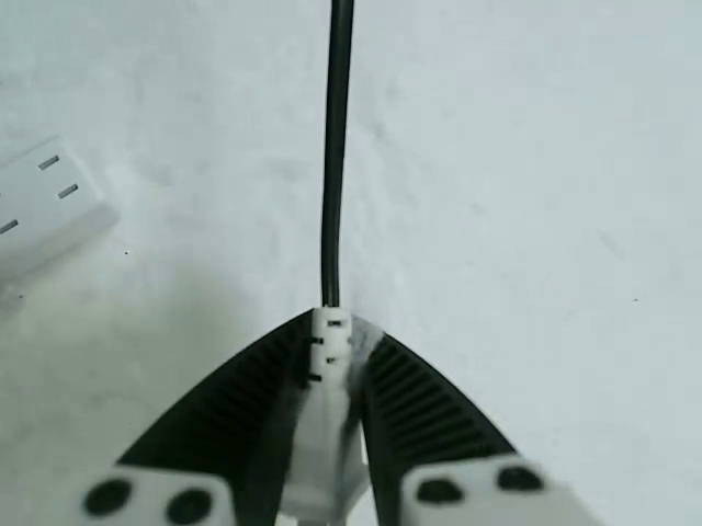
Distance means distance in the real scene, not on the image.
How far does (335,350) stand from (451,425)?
34 mm

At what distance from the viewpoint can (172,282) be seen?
0.603 ft

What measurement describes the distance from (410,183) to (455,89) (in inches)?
1.89

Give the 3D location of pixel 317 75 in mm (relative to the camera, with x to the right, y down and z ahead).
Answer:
(-18, -79, 207)

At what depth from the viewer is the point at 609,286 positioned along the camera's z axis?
0.202m

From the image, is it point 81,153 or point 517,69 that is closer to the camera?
point 81,153

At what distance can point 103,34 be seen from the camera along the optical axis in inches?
7.91

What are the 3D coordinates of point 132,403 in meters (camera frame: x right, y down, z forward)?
(-0.080, 0.049, 0.174)

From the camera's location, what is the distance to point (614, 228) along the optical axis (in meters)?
0.208

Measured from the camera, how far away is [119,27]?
0.202 meters

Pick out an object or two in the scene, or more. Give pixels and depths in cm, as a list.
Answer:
- white plug (327,411): 11.4 cm

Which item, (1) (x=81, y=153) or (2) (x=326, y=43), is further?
(2) (x=326, y=43)

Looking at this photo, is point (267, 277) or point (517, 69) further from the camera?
point (517, 69)

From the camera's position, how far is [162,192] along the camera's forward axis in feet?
0.624

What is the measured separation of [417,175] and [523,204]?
1.81 inches

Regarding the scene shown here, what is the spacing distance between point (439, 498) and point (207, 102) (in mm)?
177

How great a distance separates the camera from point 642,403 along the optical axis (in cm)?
19.3

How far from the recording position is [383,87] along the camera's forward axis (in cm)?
21.0
